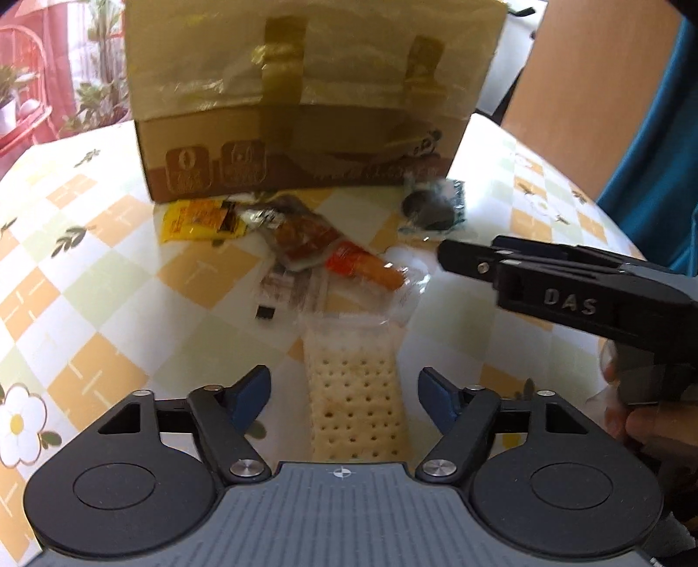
The distance from the camera to point (x=523, y=343) is 204 mm.
The dark round cookie packet @ (x=430, y=205) and point (x=571, y=219) are 234 mm apart.
The real-world distance between the orange sausage packet @ (x=367, y=266) and the yellow packet @ (x=196, y=220) is approximately 126 mm.
The scene depth at the yellow packet @ (x=196, y=220) is 214 mm.
The camera sees the brown meat snack packet @ (x=301, y=240) at a depth of 227 mm.
Between the small printed sachet @ (x=284, y=292) and the dark round cookie packet @ (x=430, y=205), the one that lies farther from the camera is the dark round cookie packet.
The flowered tablecloth @ (x=109, y=271) lies at roughly 185 mm from the camera.
With the long cracker pack @ (x=354, y=393) set to zero depth, point (x=325, y=125) sits at 79 mm.
